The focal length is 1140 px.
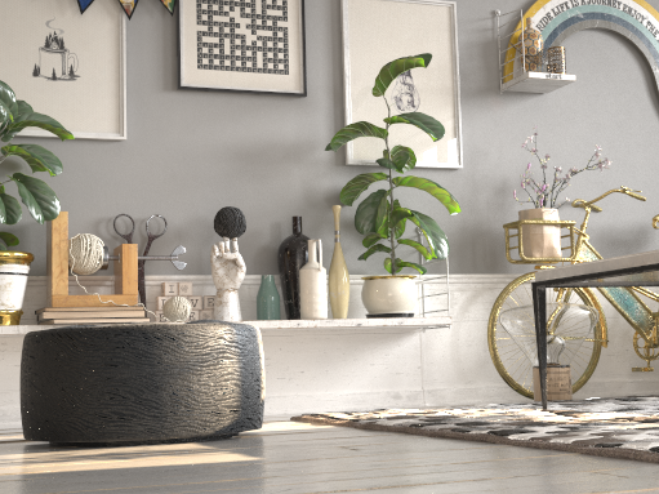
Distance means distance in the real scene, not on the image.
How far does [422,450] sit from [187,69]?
2695mm

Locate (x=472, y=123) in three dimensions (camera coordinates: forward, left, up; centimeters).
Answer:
(538, -68, 59)

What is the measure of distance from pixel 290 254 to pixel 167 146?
699 millimetres

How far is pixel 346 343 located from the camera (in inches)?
199

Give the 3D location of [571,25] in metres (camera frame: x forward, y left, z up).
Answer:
(5.58, -1.20, 1.10)

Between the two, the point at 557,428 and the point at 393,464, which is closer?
the point at 393,464

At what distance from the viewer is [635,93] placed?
5715 mm

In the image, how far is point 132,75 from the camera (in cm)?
485

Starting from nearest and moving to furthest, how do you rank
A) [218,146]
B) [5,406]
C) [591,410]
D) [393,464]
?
[393,464]
[591,410]
[5,406]
[218,146]

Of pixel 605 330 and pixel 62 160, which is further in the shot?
pixel 605 330

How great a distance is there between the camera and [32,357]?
3343 millimetres

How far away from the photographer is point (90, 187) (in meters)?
4.75

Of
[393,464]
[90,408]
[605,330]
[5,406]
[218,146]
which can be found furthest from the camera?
[605,330]

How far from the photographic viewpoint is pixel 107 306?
4460mm

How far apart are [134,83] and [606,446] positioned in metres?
3.05

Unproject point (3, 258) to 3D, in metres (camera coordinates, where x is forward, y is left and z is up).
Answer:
(4.28, 1.20, -0.04)

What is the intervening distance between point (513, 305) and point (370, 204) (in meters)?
0.95

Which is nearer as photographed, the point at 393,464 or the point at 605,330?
the point at 393,464

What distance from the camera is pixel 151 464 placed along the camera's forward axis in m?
2.58

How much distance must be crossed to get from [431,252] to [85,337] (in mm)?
1987

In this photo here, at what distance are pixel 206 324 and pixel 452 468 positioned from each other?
1273 millimetres

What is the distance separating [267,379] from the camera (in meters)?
4.91

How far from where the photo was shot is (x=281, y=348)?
495cm
